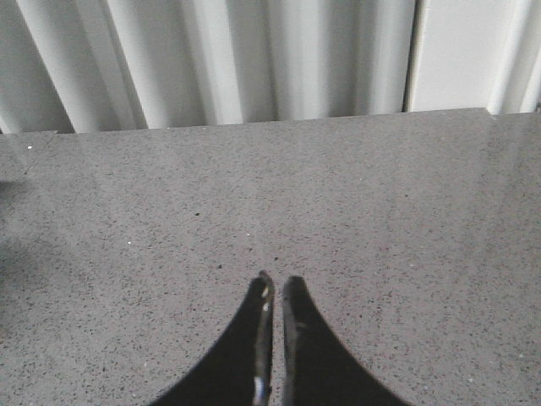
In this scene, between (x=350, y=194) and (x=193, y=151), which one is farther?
(x=193, y=151)

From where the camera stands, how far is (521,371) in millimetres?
326

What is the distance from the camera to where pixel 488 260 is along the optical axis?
411 millimetres

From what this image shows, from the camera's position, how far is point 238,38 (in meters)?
0.591

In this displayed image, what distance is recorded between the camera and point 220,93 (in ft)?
2.138

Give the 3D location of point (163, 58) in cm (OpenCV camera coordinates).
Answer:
(-16.4, -20.1, 61.9)

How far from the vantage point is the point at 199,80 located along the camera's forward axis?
0.648 m

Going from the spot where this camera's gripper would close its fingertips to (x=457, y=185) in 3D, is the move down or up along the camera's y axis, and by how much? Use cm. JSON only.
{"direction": "up", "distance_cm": 4.2}

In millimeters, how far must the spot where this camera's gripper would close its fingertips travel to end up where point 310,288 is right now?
294

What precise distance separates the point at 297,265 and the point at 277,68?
0.336 meters

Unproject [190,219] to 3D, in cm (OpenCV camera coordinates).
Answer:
(-9.9, 3.0, 49.4)

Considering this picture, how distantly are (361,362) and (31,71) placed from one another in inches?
24.90

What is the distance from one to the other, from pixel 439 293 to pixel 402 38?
36.8 centimetres

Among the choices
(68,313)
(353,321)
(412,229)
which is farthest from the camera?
(412,229)

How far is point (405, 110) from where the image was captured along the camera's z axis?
0.655 m

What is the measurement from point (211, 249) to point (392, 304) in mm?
195

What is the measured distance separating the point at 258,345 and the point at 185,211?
0.440 m

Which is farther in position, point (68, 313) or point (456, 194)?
point (456, 194)

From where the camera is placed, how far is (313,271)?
0.419 m

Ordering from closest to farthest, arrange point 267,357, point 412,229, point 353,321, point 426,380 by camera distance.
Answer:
point 267,357 → point 426,380 → point 353,321 → point 412,229

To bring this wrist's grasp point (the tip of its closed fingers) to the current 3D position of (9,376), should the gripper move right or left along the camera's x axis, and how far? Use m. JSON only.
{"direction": "left", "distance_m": 0.228}

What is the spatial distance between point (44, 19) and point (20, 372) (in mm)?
475

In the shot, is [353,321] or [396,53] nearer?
[353,321]

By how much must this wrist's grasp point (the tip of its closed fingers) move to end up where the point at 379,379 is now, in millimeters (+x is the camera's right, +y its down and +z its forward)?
(83, 115, 214)

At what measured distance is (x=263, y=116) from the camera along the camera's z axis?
2.231ft

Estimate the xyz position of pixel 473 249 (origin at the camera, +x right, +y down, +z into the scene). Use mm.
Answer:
(203, 56, 422)

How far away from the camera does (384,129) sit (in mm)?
608
